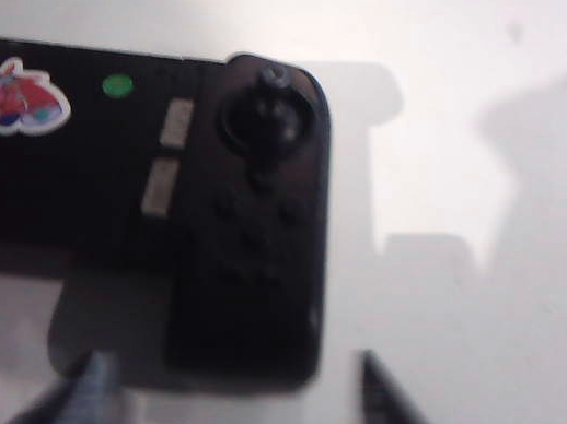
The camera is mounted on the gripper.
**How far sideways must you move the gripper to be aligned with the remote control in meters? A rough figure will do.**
0.03 m left

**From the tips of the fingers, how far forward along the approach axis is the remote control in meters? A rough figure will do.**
Approximately 0.07 m

